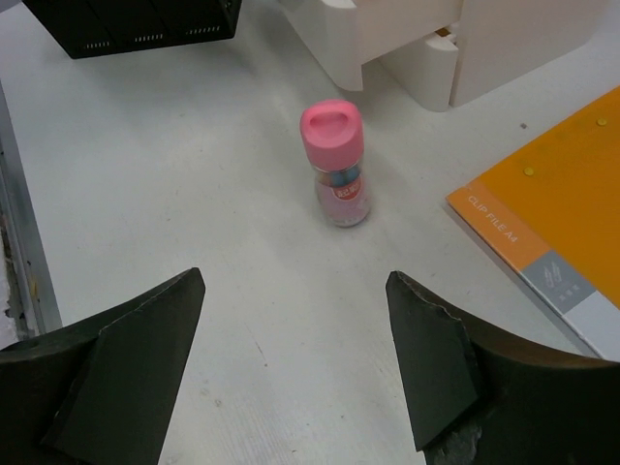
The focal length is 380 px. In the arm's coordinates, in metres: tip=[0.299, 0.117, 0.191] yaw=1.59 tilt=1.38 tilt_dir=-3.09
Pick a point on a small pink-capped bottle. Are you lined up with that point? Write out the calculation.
Small pink-capped bottle: at (330, 126)
Going straight down, the gripper lands at: (333, 361)
Offset right in the picture ≈ 0.011 m
Offset up in the picture ≈ 0.125 m
Picture right, in the arm's axes = (cos(yaw), sin(yaw)) = (cos(1.59), sin(1.59)) = (-0.019, 1.000)
Picture up, in the arm's axes = (-sin(yaw), cos(yaw)) = (-1.000, -0.019)
Move = offset right × picture right + offset up × picture up = 0.011 × (-0.019, 1.000) + 0.125 × (-1.000, -0.019) = (-0.125, 0.009) m
New position = tip + move = (0.299, 0.117) + (-0.125, 0.009) = (0.174, 0.126) m
Distance to move = √((-0.125)² + 0.009²) = 0.125 m
Lined up (within 0.02 m)? 0.125 ≥ 0.02, so no
